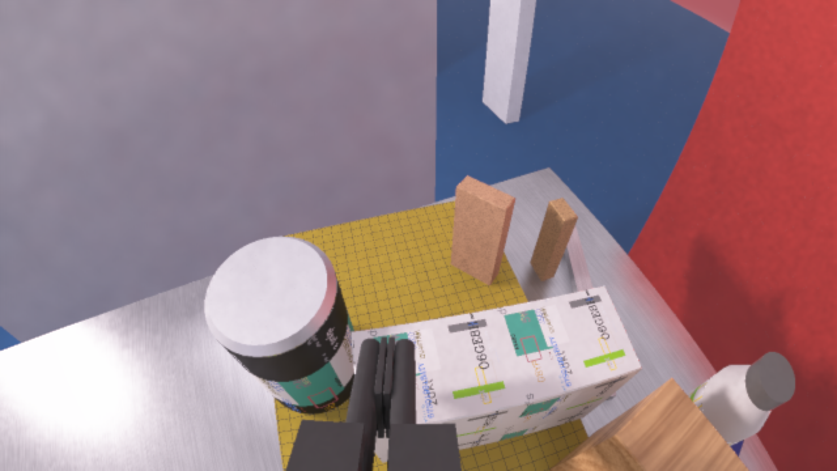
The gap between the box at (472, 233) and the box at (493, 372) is 7.0 cm.
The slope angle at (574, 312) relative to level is 0°.
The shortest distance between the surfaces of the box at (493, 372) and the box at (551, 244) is 6.6 cm.
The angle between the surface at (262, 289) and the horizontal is 0°.
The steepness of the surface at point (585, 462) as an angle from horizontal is 90°.
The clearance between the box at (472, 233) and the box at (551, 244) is 3.1 cm.
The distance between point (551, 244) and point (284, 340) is 20.4 cm.
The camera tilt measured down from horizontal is 50°.
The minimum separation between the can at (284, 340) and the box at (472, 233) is 10.2 cm.
